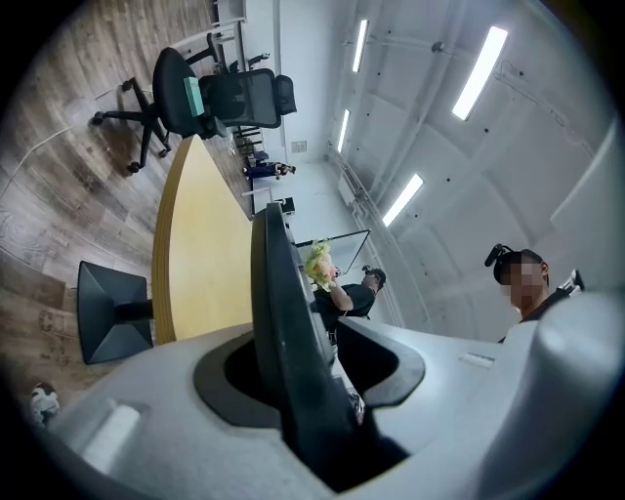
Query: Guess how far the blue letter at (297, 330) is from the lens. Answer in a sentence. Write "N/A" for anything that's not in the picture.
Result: N/A
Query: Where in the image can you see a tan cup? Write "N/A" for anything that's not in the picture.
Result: N/A
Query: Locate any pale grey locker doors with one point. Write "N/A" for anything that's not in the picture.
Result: N/A
